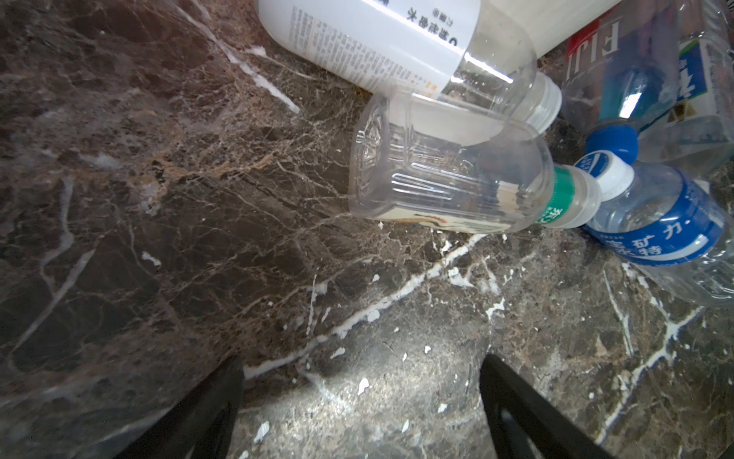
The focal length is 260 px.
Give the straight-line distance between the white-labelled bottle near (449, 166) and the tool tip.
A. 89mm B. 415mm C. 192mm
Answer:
A
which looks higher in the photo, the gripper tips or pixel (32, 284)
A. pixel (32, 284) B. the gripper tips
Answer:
A
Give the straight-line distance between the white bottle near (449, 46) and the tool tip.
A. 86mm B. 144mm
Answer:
B
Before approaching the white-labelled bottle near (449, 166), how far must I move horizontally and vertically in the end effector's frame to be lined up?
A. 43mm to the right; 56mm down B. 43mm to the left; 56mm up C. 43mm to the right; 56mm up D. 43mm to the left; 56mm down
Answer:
C
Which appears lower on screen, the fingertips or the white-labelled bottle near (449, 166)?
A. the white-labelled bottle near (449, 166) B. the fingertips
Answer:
B
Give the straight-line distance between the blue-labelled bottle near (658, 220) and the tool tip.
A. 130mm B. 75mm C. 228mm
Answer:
C
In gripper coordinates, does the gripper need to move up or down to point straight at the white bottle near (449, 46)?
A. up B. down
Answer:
A
